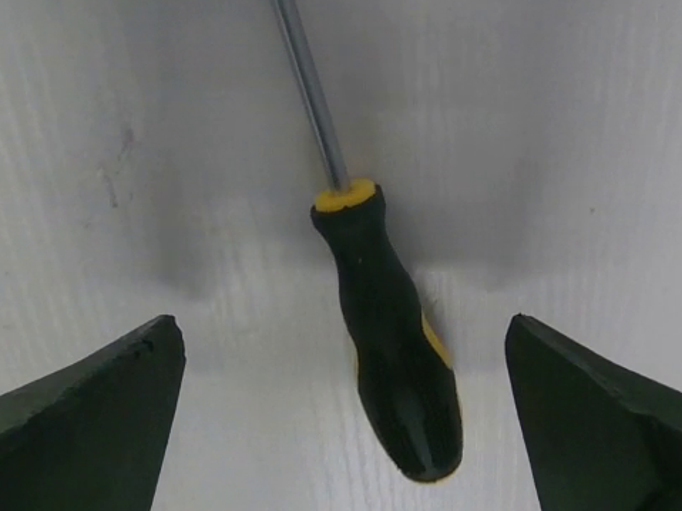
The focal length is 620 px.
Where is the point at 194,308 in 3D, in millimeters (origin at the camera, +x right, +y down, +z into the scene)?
(-39, 14, 165)

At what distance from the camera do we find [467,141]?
0.145m

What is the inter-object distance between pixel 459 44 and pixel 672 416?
8.8cm

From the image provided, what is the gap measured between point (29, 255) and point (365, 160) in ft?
0.290

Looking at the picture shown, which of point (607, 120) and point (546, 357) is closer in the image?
point (546, 357)

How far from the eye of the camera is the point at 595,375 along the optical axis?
0.335 ft

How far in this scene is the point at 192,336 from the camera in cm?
16.9

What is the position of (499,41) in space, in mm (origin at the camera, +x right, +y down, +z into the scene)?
(35, -47, 135)

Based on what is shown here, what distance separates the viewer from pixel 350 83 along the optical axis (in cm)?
13.9

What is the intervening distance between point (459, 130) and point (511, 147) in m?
0.014

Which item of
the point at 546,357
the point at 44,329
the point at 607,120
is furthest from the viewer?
the point at 44,329

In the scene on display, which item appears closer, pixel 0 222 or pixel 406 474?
pixel 0 222

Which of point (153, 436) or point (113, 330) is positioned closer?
point (153, 436)

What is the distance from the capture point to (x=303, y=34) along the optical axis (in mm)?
133

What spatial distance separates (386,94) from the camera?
140 millimetres

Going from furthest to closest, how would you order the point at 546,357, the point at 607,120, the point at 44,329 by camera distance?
the point at 44,329 → the point at 607,120 → the point at 546,357

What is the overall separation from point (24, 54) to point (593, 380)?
132 millimetres

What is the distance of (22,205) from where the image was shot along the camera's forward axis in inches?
5.91

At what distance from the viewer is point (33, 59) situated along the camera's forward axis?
5.29 inches

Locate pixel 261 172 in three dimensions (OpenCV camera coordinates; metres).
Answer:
(-0.019, -0.020, 0.148)

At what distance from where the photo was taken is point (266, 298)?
16.4 centimetres

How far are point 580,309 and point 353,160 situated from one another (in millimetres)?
77

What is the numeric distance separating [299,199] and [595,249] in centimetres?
7.9
